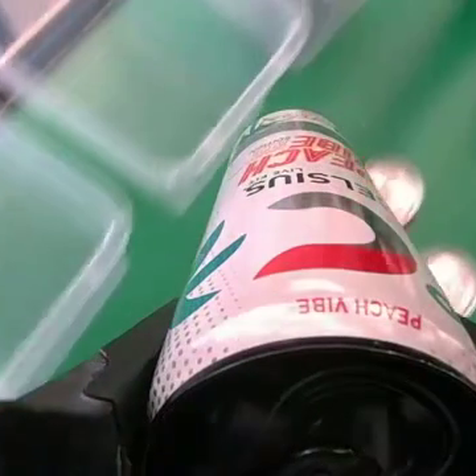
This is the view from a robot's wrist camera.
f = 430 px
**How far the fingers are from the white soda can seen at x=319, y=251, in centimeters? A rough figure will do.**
4

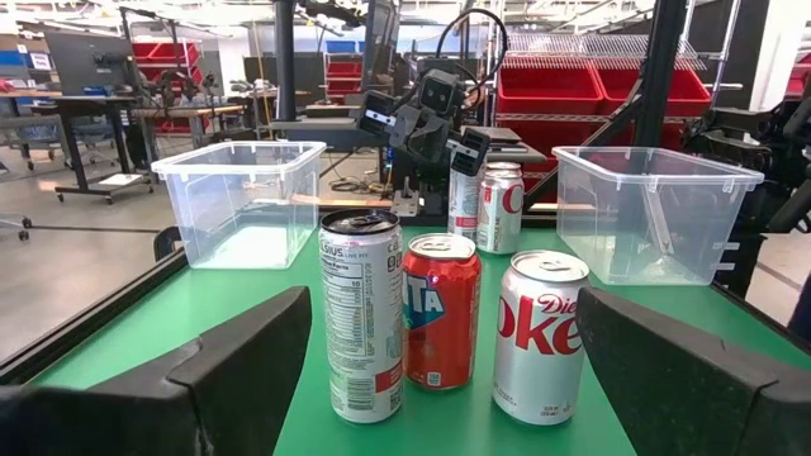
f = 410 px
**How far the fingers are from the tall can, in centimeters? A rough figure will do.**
17

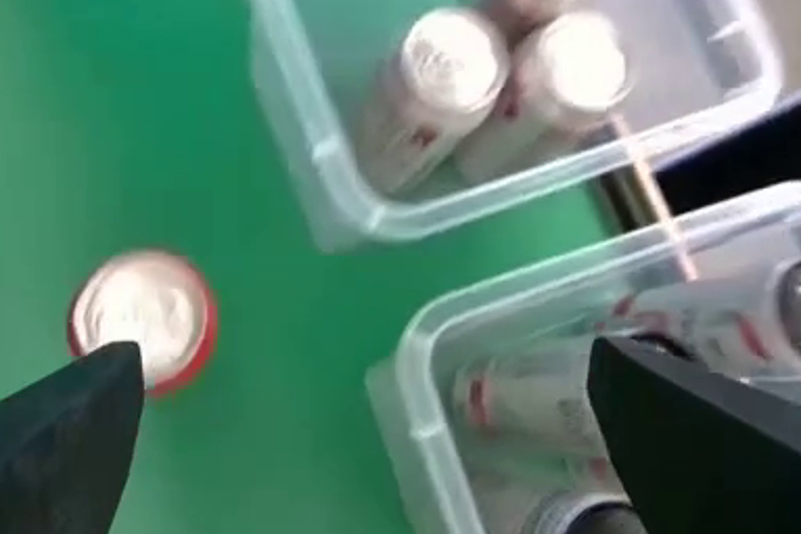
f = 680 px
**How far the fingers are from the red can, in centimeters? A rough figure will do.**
20

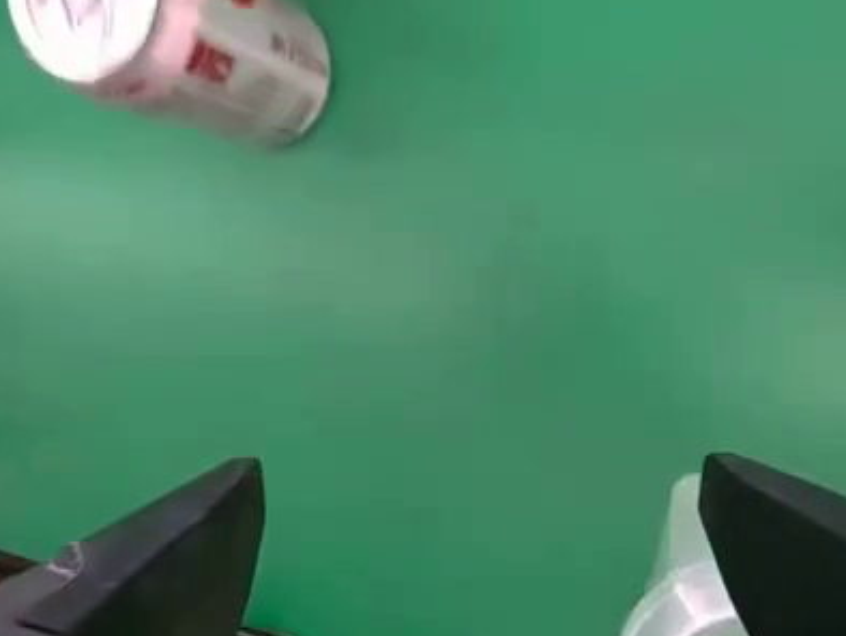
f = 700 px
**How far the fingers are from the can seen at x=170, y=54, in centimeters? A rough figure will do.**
18

